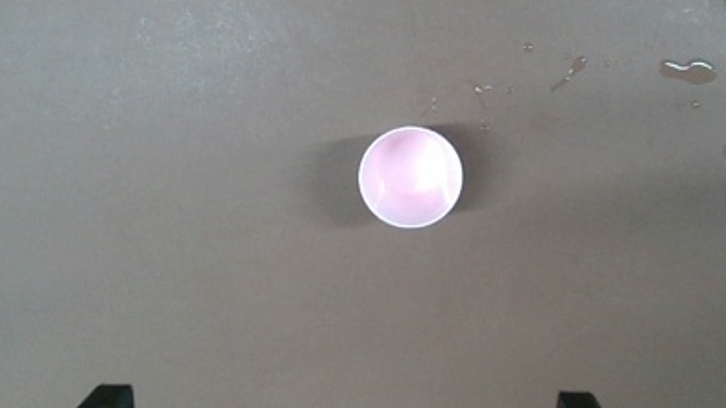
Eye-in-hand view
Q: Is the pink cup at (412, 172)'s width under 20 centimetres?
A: Yes.
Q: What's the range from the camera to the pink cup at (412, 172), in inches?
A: ~24.2 inches.
